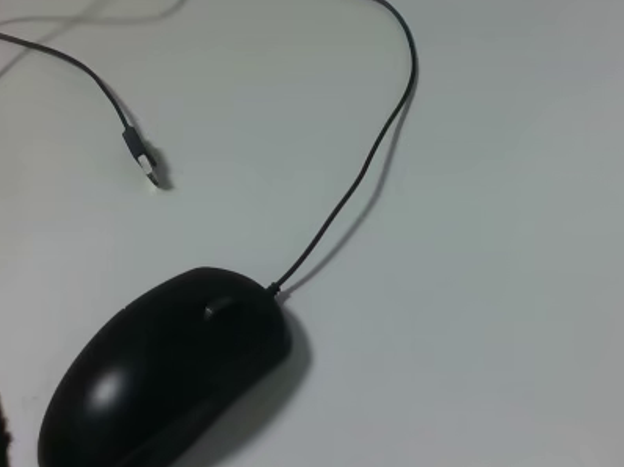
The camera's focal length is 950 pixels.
Seen from the camera, the spot at pixel (177, 343) lies at a depth of 38 centimeters.
Seen from the camera, the spot at pixel (239, 50) lies at a depth of 53 centimeters.
Seen from the camera, the spot at pixel (319, 148) lies at a depth of 49 centimeters.
Seen from the camera, the spot at pixel (610, 217) lies at a depth of 45 centimeters.
